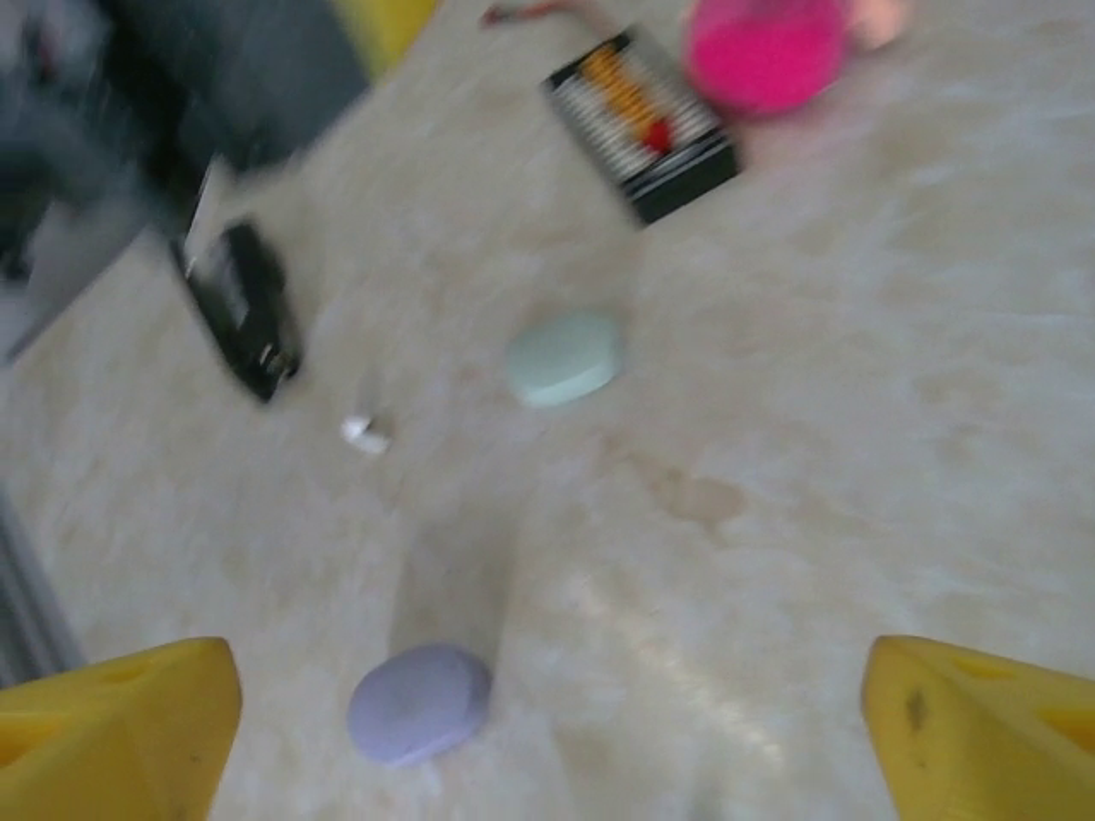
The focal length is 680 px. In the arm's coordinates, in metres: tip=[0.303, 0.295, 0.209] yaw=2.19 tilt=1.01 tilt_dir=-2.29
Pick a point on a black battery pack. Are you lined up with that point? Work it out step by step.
Black battery pack: at (649, 106)
Spot straight below the gripper: (727, 753)
Error right in the picture ≈ 0.006 m (measured in the arm's xy plane; from this camera angle, the point appears left of the landing spot)
Error up in the picture ≈ 0.339 m
Picture right, in the arm's axes = (cos(yaw), sin(yaw)) = (cos(2.19), sin(2.19)) = (-0.580, 0.814)
Picture up, in the arm's axes = (-sin(yaw), cos(yaw)) = (-0.814, -0.580)
Move = error right × picture right + error up × picture up = 0.006 × (-0.580, 0.814) + 0.339 × (-0.814, -0.580) = (-0.279, -0.192) m
New position = tip + move = (0.303, 0.295) + (-0.279, -0.192) = (0.024, 0.103) m
Length of the move = √((-0.279)² + (-0.192)²) = 0.339 m
Lined up (within 0.02 m)? 0.339 ≥ 0.02, so no
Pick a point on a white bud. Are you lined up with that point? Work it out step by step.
White bud: at (363, 433)
Spot straight below the gripper: (727, 753)
Error right in the picture ≈ -0.175 m
Error up in the picture ≈ 0.164 m
Picture right, in the arm's axes = (cos(yaw), sin(yaw)) = (cos(2.19), sin(2.19)) = (-0.580, 0.814)
Picture up, in the arm's axes = (-sin(yaw), cos(yaw)) = (-0.814, -0.580)
Move = error right × picture right + error up × picture up = -0.175 × (-0.580, 0.814) + 0.164 × (-0.814, -0.580) = (-0.032, -0.238) m
New position = tip + move = (0.303, 0.295) + (-0.032, -0.238) = (0.271, 0.057) m
Length of the move = √((-0.032)² + (-0.238)²) = 0.240 m
Lined up (within 0.02 m)? 0.240 ≥ 0.02, so no
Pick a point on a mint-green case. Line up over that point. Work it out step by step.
Mint-green case: at (563, 358)
Spot straight below the gripper: (727, 753)
Error right in the picture ≈ -0.051 m
Error up in the picture ≈ 0.174 m
Picture right, in the arm's axes = (cos(yaw), sin(yaw)) = (cos(2.19), sin(2.19)) = (-0.580, 0.814)
Picture up, in the arm's axes = (-sin(yaw), cos(yaw)) = (-0.814, -0.580)
Move = error right × picture right + error up × picture up = -0.051 × (-0.580, 0.814) + 0.174 × (-0.814, -0.580) = (-0.112, -0.142) m
New position = tip + move = (0.303, 0.295) + (-0.112, -0.142) = (0.191, 0.153) m
Length of the move = √((-0.112)² + (-0.142)²) = 0.181 m
Lined up to begin with (within 0.02 m)? 0.181 ≥ 0.02, so no
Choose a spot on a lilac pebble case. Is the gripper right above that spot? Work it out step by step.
Lilac pebble case: at (420, 702)
Spot straight below the gripper: (727, 753)
Error right in the picture ≈ -0.118 m
Error up in the picture ≈ 0.021 m
Picture right, in the arm's axes = (cos(yaw), sin(yaw)) = (cos(2.19), sin(2.19)) = (-0.580, 0.814)
Picture up, in the arm's axes = (-sin(yaw), cos(yaw)) = (-0.814, -0.580)
Move = error right × picture right + error up × picture up = -0.118 × (-0.580, 0.814) + 0.021 × (-0.814, -0.580) = (0.051, -0.108) m
New position = tip + move = (0.303, 0.295) + (0.051, -0.108) = (0.354, 0.187) m
Length of the move = √(0.051² + (-0.108)²) = 0.119 m
Lined up (within 0.02 m)? 0.119 ≥ 0.02, so no
